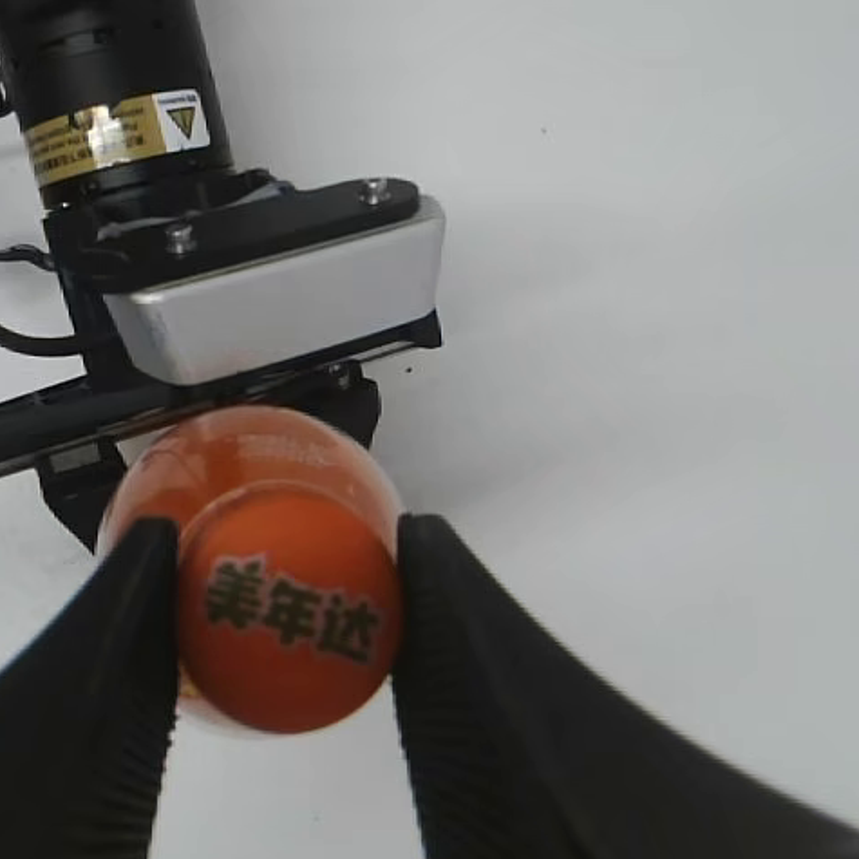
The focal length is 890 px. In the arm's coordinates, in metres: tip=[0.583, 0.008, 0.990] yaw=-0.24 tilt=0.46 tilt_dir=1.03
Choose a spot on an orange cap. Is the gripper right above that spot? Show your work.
Orange cap: at (286, 617)
Going straight down, the gripper lands at: (292, 592)
Gap right in the picture ≈ -0.003 m
Gap up in the picture ≈ 0.000 m
Picture right, in the arm's axes = (cos(yaw), sin(yaw)) = (cos(-0.24), sin(-0.24)) = (0.971, -0.238)
Picture up, in the arm's axes = (-sin(yaw), cos(yaw)) = (0.238, 0.971)
Move = gap right × picture right + gap up × picture up = -0.003 × (0.971, -0.238) + 0.000 × (0.238, 0.971) = (-0.003, 0.001) m
New position = tip + move = (0.583, 0.008) + (-0.003, 0.001) = (0.580, 0.009) m
Length of the move = √((-0.003)² + 0.001²) = 0.003 m
Lined up (within 0.02 m)? 0.003 < 0.02, so yes
